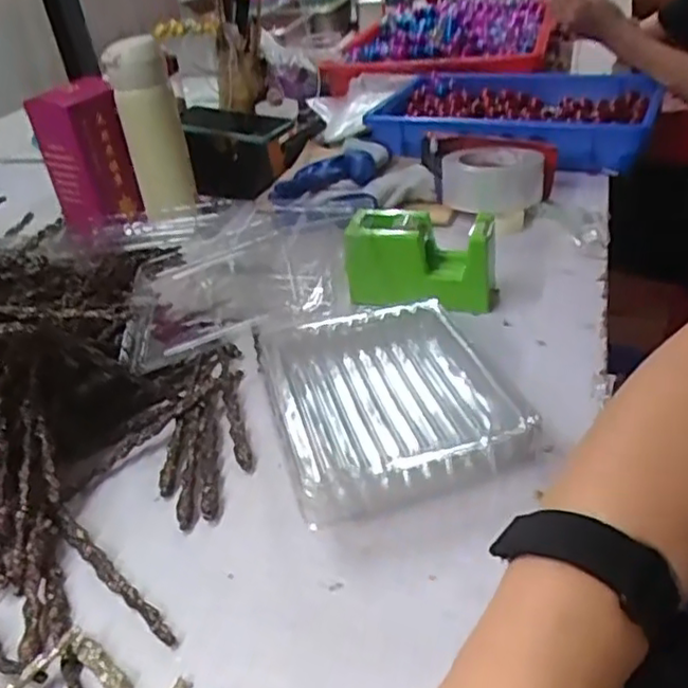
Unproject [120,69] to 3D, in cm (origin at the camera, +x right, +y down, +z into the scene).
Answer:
(-22.5, -27.5, 69.8)

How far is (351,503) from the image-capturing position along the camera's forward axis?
15.68 inches

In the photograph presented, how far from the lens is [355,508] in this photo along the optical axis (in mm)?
398

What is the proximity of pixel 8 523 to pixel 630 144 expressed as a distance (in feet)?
2.483

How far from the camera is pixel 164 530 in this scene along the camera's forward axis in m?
0.444

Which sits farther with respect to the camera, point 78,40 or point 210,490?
point 78,40

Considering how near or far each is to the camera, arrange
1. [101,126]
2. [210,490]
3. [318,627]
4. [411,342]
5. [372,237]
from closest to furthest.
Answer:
[318,627], [210,490], [411,342], [372,237], [101,126]

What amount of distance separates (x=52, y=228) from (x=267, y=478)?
0.517 meters

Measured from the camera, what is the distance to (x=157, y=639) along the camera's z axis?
1.244 feet

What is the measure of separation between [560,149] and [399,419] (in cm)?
50.5

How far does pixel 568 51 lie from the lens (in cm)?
105.1

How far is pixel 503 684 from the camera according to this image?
236mm

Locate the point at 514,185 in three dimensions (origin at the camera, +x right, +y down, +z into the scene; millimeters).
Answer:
(185, -171, 753)

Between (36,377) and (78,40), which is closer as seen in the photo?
(36,377)

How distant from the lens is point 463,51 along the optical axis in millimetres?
1014

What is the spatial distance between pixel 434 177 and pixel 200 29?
0.789 meters

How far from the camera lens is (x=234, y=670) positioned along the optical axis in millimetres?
363

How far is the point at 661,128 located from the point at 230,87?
0.632m

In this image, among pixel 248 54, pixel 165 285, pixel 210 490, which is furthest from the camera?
pixel 248 54

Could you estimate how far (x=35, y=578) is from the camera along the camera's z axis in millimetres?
410

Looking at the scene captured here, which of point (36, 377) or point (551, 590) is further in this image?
point (36, 377)

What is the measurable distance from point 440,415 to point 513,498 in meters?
0.070

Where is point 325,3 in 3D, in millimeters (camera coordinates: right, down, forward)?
(-43, -795, 1626)
